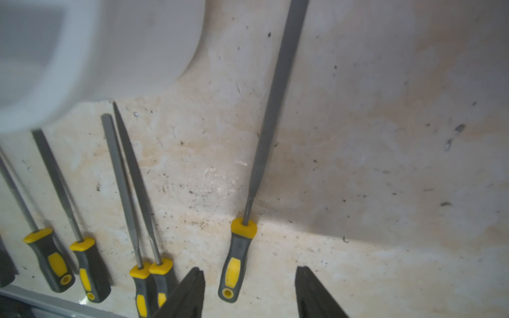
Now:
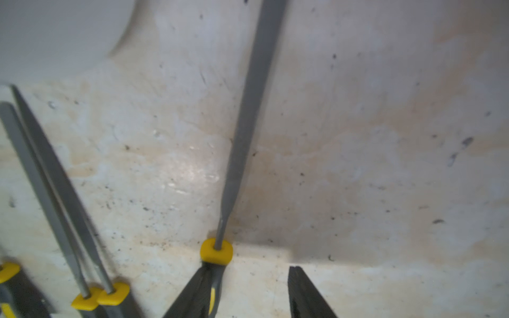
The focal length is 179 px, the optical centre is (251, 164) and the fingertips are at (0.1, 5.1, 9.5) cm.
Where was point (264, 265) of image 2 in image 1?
[285, 246]
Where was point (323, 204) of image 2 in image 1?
[334, 188]
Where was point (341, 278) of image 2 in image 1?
[356, 261]
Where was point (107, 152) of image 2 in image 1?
[168, 147]
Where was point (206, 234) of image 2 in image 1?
[236, 214]
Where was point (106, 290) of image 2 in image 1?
[156, 262]
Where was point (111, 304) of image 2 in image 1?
[159, 273]
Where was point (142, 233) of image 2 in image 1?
[186, 213]
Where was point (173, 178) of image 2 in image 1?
[213, 166]
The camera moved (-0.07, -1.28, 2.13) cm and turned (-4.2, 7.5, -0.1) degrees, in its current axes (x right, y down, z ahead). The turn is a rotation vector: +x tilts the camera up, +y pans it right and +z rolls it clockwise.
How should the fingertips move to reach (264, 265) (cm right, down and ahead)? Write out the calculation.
Same point in image 1: (285, 246)
Lens distortion: small
With the camera's turn undone = (285, 246) rotated by (4.2, -7.5, 0.1) degrees = (260, 230)
Shift in y = 230 - 265 = -35 px
Pixels from centre = 230 - 164 = 66 px
Depth = (focal length × move down - pixels from centre × move ahead) / shift = (179 × (-1.28) - 66 × 2.13) / (-35) = (-229.12 - 140.58) / (-35) = -369.7 / (-35) = 10.6 cm
Right of the camera ≈ 0.8 cm
Down from the camera ≈ 5.6 cm
From the fingertips = (right, down, depth) - fingertips = (0.8, 5.6, 10.6) - (0.1, 5.1, 9.5) = (0.7, 0.5, 1.1) cm
Between the fingers? maybe
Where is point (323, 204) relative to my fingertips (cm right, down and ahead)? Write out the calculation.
Same point in image 1: (334, 188)
Lens distortion: small
With the camera's turn undone = (334, 188) rotated by (4.2, -7.5, 0.1) degrees = (307, 174)
Shift in y = 174 - 204 = -30 px
Pixels from centre = 174 - 164 = 10 px
Depth = (focal length × move down - pixels from centre × move ahead) / shift = (179 × (-1.28) - 10 × 2.13) / (-30) = (-229.12 - 21.3) / (-30) = -250.42 / (-30) = 8.3 cm
Right of the camera ≈ 3.4 cm
Down from the camera ≈ 1.7 cm
From the fingertips = (right, down, depth) - fingertips = (3.4, 1.7, 8.3) - (0.1, 5.1, 9.5) = (3.3, -3.4, -1.2) cm
Between the fingers? no
